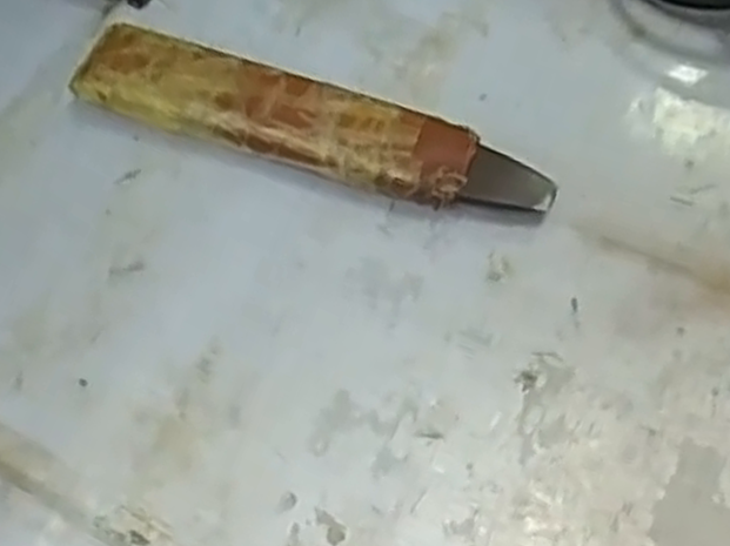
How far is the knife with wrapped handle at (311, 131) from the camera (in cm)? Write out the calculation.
Opposite edges: (85, 60), (555, 199)
Physical span: about 18.9 cm
Span in pixels = sqrt((555 - 85)^2 + (199 - 60)^2) = 490 px
Focal length: about 910 px
Depth = focal length * physical span / span in pixels = 910 * 18.9 / 490 = 35.1 cm
